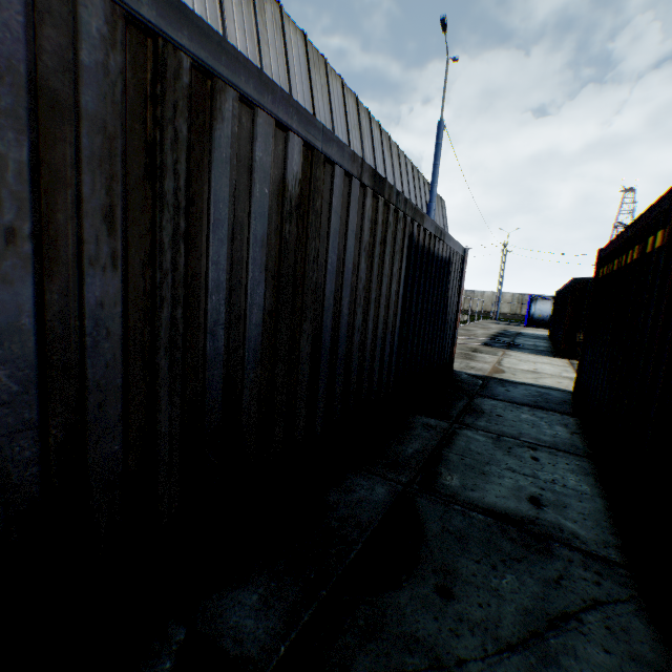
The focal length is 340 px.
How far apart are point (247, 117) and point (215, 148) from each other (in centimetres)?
35

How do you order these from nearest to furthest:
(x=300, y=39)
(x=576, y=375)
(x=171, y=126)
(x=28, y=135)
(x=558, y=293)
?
(x=28, y=135) < (x=171, y=126) < (x=576, y=375) < (x=300, y=39) < (x=558, y=293)

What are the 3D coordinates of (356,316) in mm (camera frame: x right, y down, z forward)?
(209, -199, 3434)

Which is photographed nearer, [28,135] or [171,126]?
[28,135]

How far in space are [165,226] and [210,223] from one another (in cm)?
27

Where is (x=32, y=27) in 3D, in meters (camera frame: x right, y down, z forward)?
(-1.00, -1.02, 1.11)

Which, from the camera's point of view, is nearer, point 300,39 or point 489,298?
point 300,39

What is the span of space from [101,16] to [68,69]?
257 mm

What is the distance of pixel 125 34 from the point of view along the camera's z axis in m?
1.34

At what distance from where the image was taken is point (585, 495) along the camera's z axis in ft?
10.9

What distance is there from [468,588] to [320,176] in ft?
9.90

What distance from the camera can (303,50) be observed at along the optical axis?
12.8 metres

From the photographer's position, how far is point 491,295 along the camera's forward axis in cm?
4666

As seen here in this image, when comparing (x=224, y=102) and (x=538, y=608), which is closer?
(x=224, y=102)

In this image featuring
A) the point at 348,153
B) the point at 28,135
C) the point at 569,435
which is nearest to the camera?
the point at 28,135

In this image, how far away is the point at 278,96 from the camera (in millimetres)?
2082

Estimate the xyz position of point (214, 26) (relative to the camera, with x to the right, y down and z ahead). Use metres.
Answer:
(-3.23, -8.23, 8.94)

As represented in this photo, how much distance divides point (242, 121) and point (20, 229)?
4.17 feet

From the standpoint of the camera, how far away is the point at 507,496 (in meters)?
3.19

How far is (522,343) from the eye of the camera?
16.5 m

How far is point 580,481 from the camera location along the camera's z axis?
11.7 ft

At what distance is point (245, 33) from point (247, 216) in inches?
458

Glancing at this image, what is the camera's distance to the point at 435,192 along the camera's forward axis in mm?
11594
